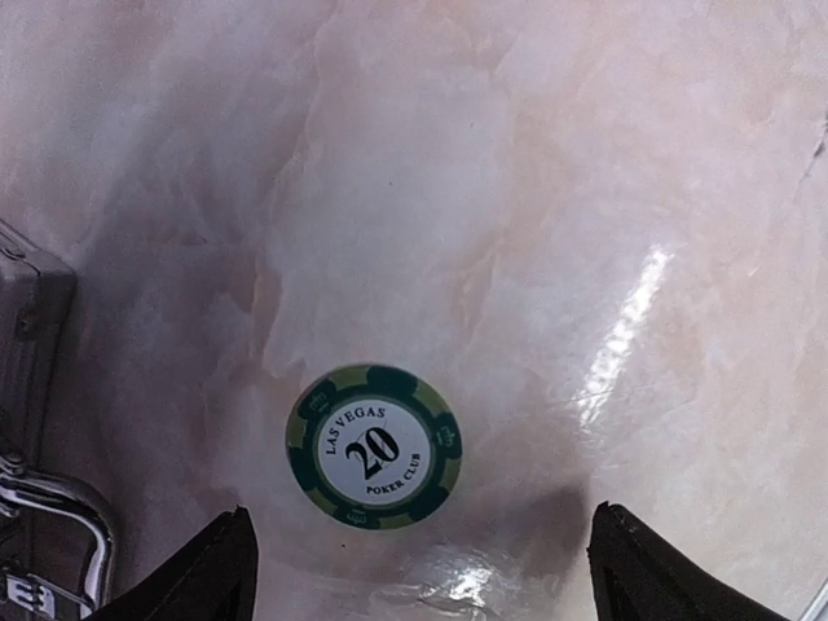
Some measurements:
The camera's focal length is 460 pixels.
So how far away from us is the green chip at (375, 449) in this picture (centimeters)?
I'd estimate 10.2 cm.
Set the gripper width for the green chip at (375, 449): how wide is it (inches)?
1.6 in
